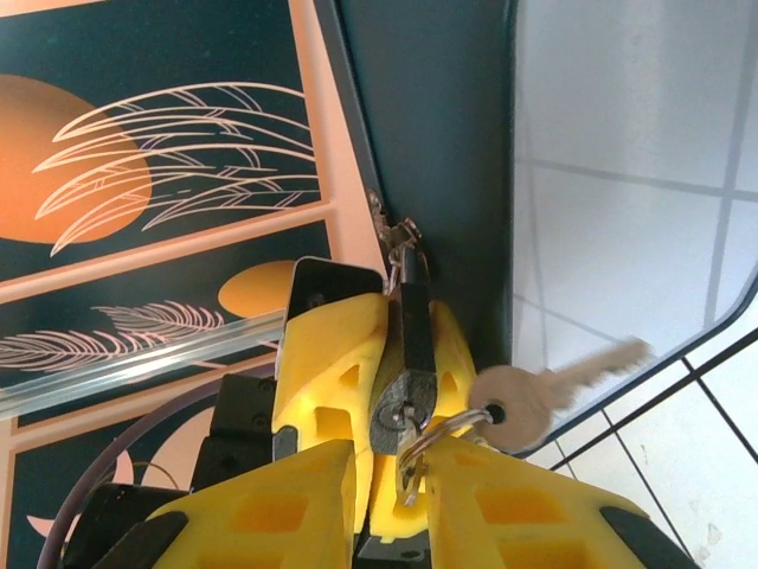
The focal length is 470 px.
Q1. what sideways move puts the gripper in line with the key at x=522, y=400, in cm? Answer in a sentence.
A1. That's 2.8 centimeters right.

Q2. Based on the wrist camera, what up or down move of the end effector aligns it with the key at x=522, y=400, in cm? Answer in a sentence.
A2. I'd say 0.9 centimeters up.

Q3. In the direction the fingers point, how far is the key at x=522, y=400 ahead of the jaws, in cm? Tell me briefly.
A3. Around 0.8 centimeters forward.

